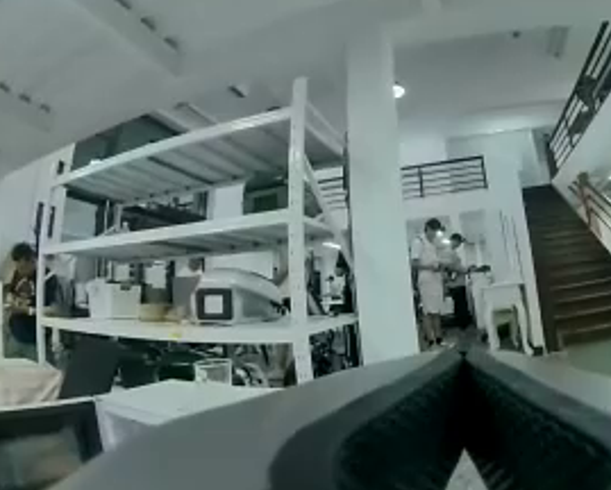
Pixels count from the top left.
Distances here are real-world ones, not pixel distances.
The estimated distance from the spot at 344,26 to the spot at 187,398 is 6.6 ft.
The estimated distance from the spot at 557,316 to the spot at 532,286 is 1.5 ft.
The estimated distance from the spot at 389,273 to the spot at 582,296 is 9.8 ft.
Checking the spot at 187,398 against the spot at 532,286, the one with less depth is the spot at 187,398.
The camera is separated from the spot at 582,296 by 9.7 ft.
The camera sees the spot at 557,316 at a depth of 9.2 ft.
